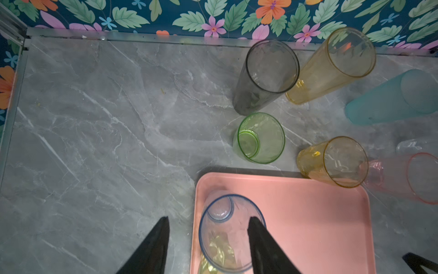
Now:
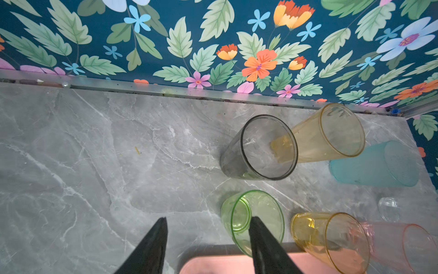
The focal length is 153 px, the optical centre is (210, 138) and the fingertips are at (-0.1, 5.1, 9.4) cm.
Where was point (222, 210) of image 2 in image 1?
[233, 141]
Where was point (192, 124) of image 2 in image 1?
[208, 69]
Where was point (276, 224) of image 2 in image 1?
[275, 142]
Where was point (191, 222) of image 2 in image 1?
[207, 148]
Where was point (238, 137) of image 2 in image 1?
[245, 63]
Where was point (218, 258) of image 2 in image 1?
[229, 176]
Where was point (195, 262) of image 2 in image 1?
[211, 177]
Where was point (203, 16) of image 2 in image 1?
out of view
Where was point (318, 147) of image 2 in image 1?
[326, 77]
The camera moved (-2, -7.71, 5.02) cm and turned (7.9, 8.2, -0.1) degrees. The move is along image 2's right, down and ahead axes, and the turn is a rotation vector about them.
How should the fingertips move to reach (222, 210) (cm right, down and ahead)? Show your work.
Match in image 1: (233, 141)
Lens distortion: small, but non-square pixels can throw off triangulation
Depth ≈ 28.0 cm
Right of the camera ≈ 2.3 cm
Down from the camera ≈ 12.4 cm
From the fingertips = (right, down, depth) - fingertips = (2.3, 12.4, 28.0) - (-0.1, 5.1, 9.4) = (2.4, 7.3, 18.6) cm
Is that point where the fingertips would close? no
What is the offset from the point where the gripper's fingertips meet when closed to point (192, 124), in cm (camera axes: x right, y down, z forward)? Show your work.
Match in image 1: (208, 69)
Lens distortion: small, but non-square pixels can throw off triangulation
Depth ≈ 33.9 cm
Right of the camera ≈ -4.0 cm
Down from the camera ≈ -2.9 cm
From the fingertips = (right, down, depth) - fingertips = (-4.0, -2.9, 33.9) - (-0.1, 5.1, 9.4) = (-3.9, -8.0, 24.5) cm
Is that point where the fingertips would close? no
